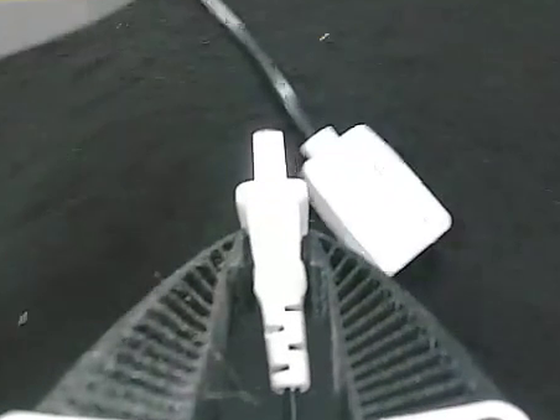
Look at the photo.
Which lies at a shorter distance from the camera: the white two-prong plug at (273, 212) or the white outlet socket at (377, 198)? Answer: the white two-prong plug
Using depth, how far is the white outlet socket at (377, 198) from the point at (103, 71)? [cm] No need to be exact. Answer: roughly 12 cm
Which lies at a shorter distance from the camera: the point at (281, 260) or the point at (198, 379)? Answer: the point at (198, 379)
Which lies at the greater depth: the point at (42, 247) or the point at (285, 232)? Answer: the point at (42, 247)
Of the point at (362, 305) and the point at (103, 71), which lies nearer to the camera? Answer: the point at (362, 305)
depth of the point at (149, 374)
[cm] No need to be exact. Answer: roughly 9 cm
Using depth, how far is the white two-prong plug at (273, 212) from the point at (42, 247)? [cm] No need to be exact. Answer: roughly 11 cm
